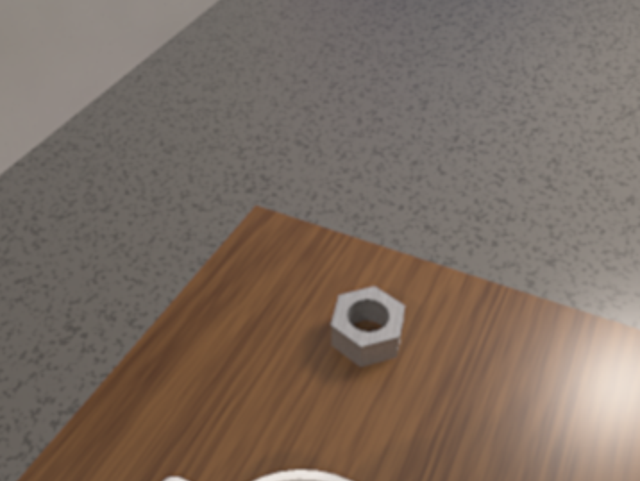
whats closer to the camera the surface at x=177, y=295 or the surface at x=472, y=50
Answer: The surface at x=177, y=295
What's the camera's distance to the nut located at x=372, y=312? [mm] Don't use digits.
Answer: Three hundred fifty millimetres
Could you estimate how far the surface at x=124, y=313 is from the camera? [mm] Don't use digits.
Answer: Three hundred sixty-six millimetres
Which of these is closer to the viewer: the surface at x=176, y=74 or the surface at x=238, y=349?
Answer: The surface at x=238, y=349
